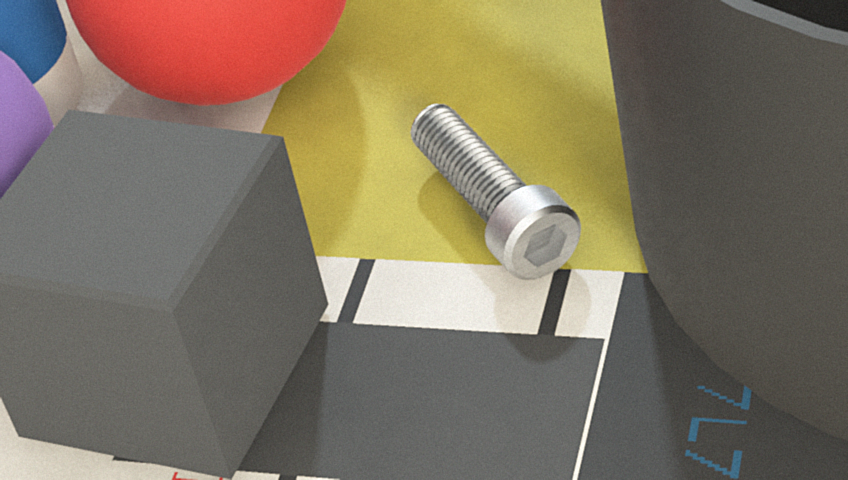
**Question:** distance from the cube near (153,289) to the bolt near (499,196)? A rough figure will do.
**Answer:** about 88 millimetres

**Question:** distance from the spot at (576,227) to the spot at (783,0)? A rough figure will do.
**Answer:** about 95 millimetres

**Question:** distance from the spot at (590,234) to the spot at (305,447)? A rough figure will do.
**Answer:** about 79 millimetres

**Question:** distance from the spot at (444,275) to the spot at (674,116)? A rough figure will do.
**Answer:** about 85 millimetres

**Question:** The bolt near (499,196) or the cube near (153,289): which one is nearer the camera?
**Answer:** the cube

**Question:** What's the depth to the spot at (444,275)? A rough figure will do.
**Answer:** about 404 millimetres

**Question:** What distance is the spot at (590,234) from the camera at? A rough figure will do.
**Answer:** about 406 millimetres

